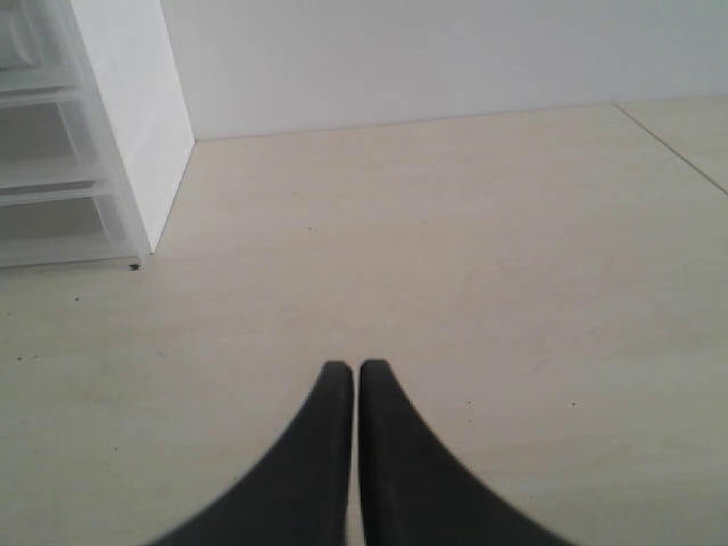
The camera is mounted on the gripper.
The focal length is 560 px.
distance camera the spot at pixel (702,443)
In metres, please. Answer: 0.300m
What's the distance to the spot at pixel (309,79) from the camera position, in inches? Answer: 25.0in
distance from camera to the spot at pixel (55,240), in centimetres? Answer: 46.6cm
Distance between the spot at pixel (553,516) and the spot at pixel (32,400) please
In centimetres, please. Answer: 30.8cm
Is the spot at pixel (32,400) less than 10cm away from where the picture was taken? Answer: no
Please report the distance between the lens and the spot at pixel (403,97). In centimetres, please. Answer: 65.7cm
